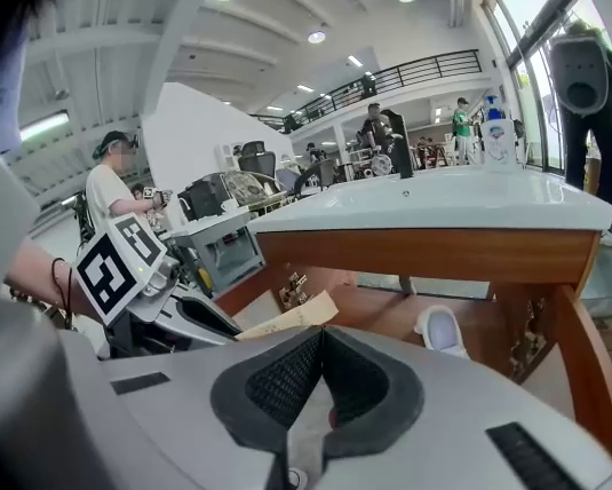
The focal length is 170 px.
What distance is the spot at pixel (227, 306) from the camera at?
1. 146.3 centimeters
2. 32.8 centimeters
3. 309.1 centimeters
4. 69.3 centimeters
2
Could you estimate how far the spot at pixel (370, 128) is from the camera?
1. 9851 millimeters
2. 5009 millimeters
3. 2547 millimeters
3
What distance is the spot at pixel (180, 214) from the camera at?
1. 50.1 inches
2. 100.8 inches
2
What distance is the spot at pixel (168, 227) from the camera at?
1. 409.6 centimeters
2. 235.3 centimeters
2
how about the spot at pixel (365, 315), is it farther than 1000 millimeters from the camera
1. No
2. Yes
1
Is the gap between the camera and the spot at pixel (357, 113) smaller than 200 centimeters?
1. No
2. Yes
1
